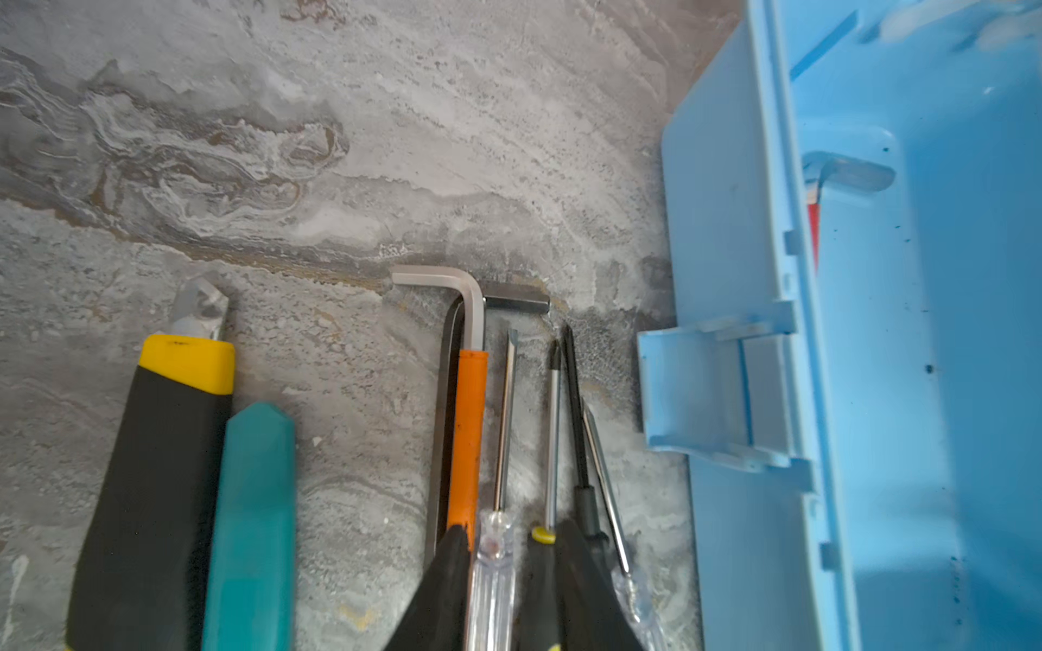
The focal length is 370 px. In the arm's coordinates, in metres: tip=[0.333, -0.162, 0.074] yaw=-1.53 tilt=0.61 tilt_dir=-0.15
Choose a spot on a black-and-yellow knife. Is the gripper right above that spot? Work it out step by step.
Black-and-yellow knife: at (163, 451)
Going straight down, the gripper lands at: (487, 484)
Error right in the image ≈ -0.118 m
Error up in the image ≈ 0.019 m
Image right, in the arm's axes = (cos(yaw), sin(yaw)) = (cos(-1.53), sin(-1.53)) = (0.041, -0.999)
Image up, in the arm's axes = (-sin(yaw), cos(yaw)) = (0.999, 0.041)
Move = error right × image right + error up × image up = -0.118 × (0.041, -0.999) + 0.019 × (0.999, 0.041) = (0.014, 0.119) m
Goal = tip + move = (0.333, -0.162) + (0.014, 0.119) = (0.347, -0.043) m
Distance to move = √(0.014² + 0.119²) = 0.120 m
Lined up (within 0.02 m)? 0.120 ≥ 0.02, so no
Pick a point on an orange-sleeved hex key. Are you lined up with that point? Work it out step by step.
Orange-sleeved hex key: at (471, 429)
Going straight down, the gripper lands at: (487, 484)
Error right in the image ≈ -0.008 m
Error up in the image ≈ 0.023 m
Image right, in the arm's axes = (cos(yaw), sin(yaw)) = (cos(-1.53), sin(-1.53)) = (0.041, -0.999)
Image up, in the arm's axes = (-sin(yaw), cos(yaw)) = (0.999, 0.041)
Move = error right × image right + error up × image up = -0.008 × (0.041, -0.999) + 0.023 × (0.999, 0.041) = (0.023, 0.009) m
Goal = tip + move = (0.333, -0.162) + (0.023, 0.009) = (0.356, -0.153) m
Distance to move = √(0.023² + 0.009²) = 0.025 m
Lined up (within 0.02 m)? 0.025 ≥ 0.02, so no
